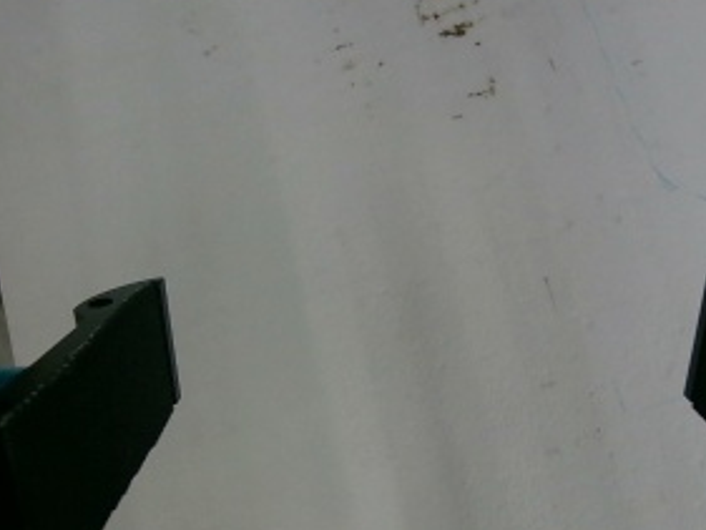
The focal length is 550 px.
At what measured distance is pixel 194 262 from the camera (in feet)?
0.816

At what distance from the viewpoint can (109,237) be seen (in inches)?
9.98

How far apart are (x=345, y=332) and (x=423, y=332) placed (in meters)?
0.034

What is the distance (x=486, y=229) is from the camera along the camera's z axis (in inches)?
9.49

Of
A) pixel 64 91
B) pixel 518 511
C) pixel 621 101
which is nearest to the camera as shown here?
pixel 518 511

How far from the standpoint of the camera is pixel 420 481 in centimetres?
22.6

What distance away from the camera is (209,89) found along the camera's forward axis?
0.261 metres

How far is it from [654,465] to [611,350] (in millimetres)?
49

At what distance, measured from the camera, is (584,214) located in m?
0.239

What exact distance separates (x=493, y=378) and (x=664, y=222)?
10.3cm

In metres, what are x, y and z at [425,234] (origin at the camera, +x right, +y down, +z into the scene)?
(0.033, -0.013, 0.243)

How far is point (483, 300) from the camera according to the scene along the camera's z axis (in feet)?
0.775

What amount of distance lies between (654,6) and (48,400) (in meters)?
0.294

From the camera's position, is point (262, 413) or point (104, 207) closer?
point (262, 413)

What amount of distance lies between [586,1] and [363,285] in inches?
6.79

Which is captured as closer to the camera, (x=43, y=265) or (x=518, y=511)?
(x=518, y=511)

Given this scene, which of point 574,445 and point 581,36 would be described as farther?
point 581,36

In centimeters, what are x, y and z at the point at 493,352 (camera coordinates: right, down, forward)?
(6.0, 3.8, 23.2)

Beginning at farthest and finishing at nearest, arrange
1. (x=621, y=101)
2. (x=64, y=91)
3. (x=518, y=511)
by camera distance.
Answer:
(x=64, y=91)
(x=621, y=101)
(x=518, y=511)

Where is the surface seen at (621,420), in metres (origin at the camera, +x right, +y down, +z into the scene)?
(0.112, 0.065, 0.224)

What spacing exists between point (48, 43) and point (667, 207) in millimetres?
303

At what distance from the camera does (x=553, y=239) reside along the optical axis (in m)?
0.238

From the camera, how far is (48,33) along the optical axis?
0.893 ft
